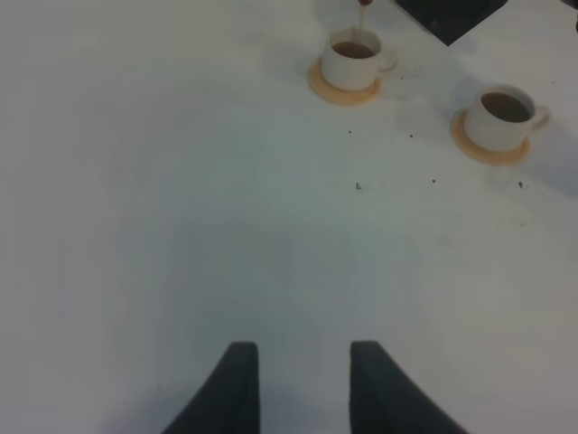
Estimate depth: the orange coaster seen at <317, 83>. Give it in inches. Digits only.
20.4
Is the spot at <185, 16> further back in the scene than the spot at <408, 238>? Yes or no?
Yes
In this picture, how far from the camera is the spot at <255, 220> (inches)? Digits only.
16.1
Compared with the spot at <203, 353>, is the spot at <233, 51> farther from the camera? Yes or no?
Yes
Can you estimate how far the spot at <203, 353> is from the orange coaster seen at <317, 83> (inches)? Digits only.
11.2
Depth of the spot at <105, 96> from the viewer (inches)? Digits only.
19.0
